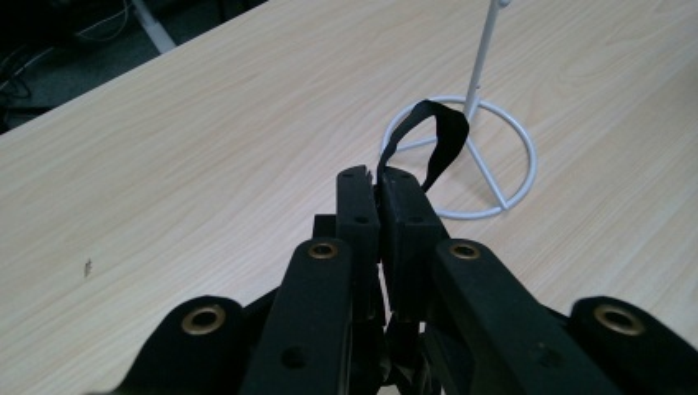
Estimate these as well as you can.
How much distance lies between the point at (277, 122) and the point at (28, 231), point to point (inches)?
about 9.8 in
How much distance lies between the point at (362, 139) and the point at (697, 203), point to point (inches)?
about 11.1 in
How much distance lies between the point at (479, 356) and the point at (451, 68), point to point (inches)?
about 15.0 in
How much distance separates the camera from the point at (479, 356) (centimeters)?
about 5.7 cm
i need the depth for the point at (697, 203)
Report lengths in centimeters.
about 28.9 cm
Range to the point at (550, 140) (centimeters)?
about 32.9 cm
